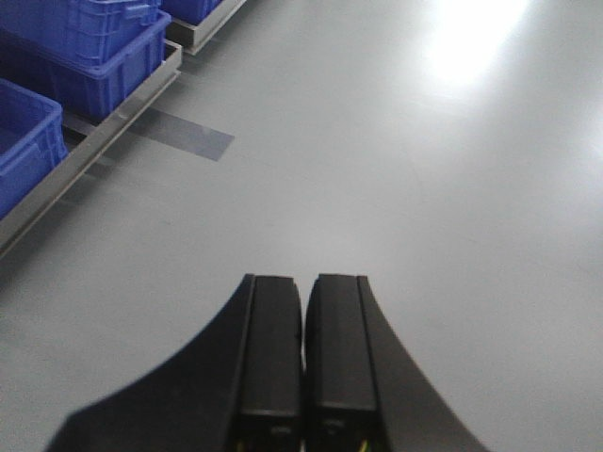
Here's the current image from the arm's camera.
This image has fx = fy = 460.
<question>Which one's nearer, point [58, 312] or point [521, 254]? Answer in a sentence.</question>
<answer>That would be point [58, 312].</answer>
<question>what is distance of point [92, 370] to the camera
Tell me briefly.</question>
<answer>1.04 metres.</answer>
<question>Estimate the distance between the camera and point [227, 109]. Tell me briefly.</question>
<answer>About 1.70 metres from the camera.</answer>
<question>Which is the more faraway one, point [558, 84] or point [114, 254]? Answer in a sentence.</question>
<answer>Point [558, 84] sits farther back.</answer>
